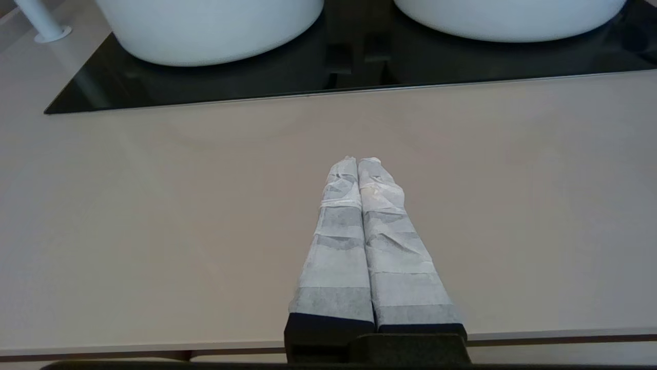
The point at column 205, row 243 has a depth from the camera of 28.1 centimeters.
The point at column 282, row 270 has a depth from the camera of 26.0 centimeters.
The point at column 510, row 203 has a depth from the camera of 28.3 centimeters.
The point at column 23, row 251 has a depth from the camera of 29.0 centimeters.
